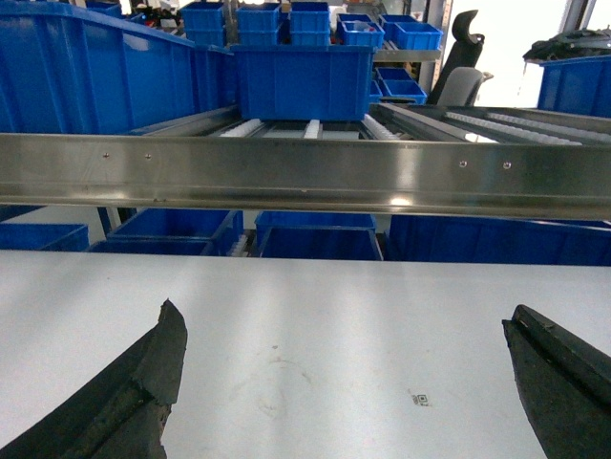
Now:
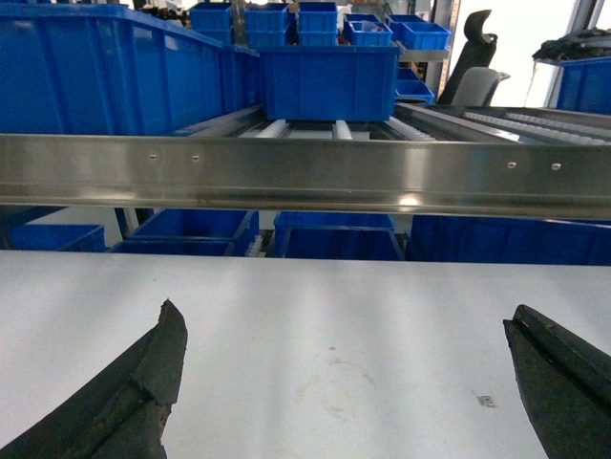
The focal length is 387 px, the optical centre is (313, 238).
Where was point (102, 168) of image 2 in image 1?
[55, 167]
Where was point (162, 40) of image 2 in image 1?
[121, 39]
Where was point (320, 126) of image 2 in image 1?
[297, 126]
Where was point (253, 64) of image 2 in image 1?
[232, 63]
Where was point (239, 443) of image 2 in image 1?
[166, 440]
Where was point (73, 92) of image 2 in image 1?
[25, 90]
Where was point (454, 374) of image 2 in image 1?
[394, 373]
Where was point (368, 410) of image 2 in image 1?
[301, 409]
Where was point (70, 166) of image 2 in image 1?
[23, 165]
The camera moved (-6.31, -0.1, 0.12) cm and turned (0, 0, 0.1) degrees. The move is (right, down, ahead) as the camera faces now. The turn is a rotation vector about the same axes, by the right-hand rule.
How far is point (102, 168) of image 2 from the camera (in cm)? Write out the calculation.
Same point in image 1: (55, 167)
Lens distortion: small
Corrected for the turn = (55, 167) rotated by (0, 0, -0.1) degrees = (55, 167)
Disparity in x = 55 - 102 = -47 px
Pixels from centre = 55 - 313 = -258 px
Depth = (focal length * move right - pixels from centre * move ahead) / disparity = (387 * (-6.31) - (-258) * 0.12) / (-47) = (-2441.97 - (-30.96)) / (-47) = -2411.01 / (-47) = 51.3 cm
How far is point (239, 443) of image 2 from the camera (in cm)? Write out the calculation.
Same point in image 1: (166, 440)
Lens distortion: small
Corrected for the turn = (166, 440) rotated by (0, 0, -0.1) degrees = (166, 440)
Disparity in x = 166 - 239 = -73 px
Pixels from centre = 166 - 313 = -147 px
Depth = (focal length * move right - pixels from centre * move ahead) / disparity = (387 * (-6.31) - (-147) * 0.12) / (-73) = (-2441.97 - (-17.64)) / (-73) = -2424.33 / (-73) = 33.2 cm
